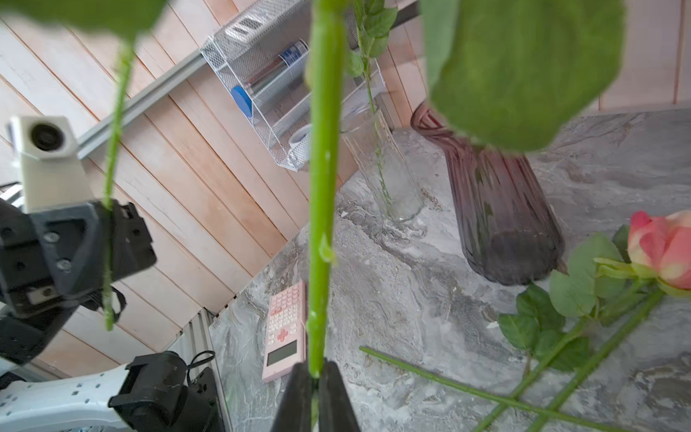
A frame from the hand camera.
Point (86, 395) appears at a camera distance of 13 inches.
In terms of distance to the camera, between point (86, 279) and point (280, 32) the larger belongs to point (280, 32).
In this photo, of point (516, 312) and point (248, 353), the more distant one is point (248, 353).
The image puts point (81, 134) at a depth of 20 inches.
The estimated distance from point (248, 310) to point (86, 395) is 11 inches.
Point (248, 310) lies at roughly 23 inches from the camera.
